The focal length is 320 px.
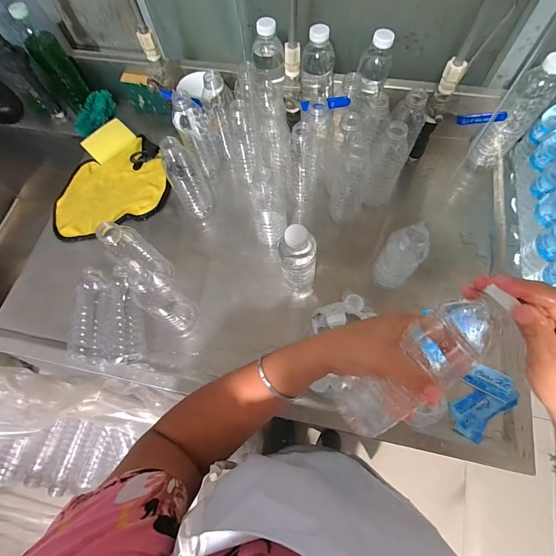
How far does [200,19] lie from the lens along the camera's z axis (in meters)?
0.682

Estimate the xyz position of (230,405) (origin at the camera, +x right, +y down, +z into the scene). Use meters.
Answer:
(-0.049, 0.132, 0.336)

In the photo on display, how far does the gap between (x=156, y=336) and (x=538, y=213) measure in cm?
69.0

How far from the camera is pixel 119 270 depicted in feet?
1.923

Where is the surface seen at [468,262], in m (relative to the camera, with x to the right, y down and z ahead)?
(0.331, -0.027, 0.564)

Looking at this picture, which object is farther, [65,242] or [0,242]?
[0,242]

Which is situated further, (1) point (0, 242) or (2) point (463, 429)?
(1) point (0, 242)

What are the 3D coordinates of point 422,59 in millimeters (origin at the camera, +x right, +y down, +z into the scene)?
(281, -424, 630)

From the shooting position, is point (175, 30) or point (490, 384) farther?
point (175, 30)

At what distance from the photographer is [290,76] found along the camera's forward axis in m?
0.548

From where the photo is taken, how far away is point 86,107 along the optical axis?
0.740 m

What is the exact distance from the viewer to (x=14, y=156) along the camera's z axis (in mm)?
1089

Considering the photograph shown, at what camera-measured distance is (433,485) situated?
115.5 centimetres

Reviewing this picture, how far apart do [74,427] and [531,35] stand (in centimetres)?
114.7

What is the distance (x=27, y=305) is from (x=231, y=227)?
18.05 inches

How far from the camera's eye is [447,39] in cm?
59.7

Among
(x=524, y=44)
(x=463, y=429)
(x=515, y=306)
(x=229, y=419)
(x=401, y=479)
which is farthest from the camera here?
(x=401, y=479)

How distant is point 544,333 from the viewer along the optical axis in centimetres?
24.6

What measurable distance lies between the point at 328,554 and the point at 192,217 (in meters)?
0.564

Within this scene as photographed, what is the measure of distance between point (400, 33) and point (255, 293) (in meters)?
0.566

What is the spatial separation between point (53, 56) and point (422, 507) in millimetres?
1671

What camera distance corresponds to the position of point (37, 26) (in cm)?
64.3

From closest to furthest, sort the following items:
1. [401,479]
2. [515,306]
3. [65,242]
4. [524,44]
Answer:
[515,306], [524,44], [65,242], [401,479]
